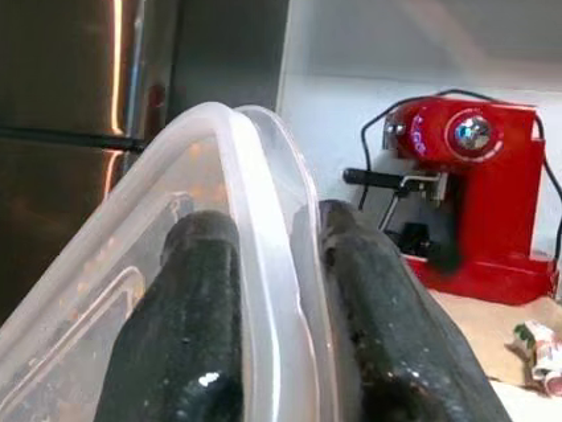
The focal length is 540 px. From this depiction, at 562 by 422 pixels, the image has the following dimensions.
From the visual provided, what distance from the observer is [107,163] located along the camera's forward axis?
474mm

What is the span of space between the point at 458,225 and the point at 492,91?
290mm

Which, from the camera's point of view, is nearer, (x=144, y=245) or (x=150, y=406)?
(x=150, y=406)

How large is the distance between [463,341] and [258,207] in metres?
0.040

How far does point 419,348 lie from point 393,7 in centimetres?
101.9

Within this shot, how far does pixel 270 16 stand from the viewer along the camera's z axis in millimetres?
864

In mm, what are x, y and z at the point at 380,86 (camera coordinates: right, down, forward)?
(182, -232, 1004)

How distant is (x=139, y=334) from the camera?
0.064m

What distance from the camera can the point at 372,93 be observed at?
3.305ft

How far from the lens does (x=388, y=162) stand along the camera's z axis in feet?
3.232

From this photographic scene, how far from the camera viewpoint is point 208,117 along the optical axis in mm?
133

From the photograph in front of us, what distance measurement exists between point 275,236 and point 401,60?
971 mm

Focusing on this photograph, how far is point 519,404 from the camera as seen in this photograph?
451 millimetres

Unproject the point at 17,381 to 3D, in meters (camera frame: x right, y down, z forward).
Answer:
(-0.100, 0.065, 0.196)

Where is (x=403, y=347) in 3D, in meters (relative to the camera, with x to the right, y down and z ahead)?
(0.014, 0.016, 0.064)

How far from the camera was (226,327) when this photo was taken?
6.5cm

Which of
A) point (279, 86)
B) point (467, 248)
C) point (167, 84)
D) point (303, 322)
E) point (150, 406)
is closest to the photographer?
point (150, 406)

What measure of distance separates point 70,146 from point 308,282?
1.463ft

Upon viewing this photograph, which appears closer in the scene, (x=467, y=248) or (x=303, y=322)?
(x=303, y=322)

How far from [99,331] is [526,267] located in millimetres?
748

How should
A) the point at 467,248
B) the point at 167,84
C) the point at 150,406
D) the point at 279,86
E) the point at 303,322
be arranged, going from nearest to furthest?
the point at 150,406 → the point at 303,322 → the point at 167,84 → the point at 467,248 → the point at 279,86

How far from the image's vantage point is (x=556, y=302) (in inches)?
31.85

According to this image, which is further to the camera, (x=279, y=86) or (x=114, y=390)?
(x=279, y=86)
